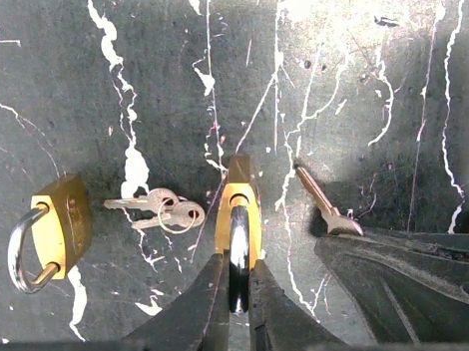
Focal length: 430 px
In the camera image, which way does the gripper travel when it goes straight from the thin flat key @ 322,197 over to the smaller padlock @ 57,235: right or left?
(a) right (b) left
(b) left
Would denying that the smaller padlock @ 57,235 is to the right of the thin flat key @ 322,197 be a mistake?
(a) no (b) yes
(a) no
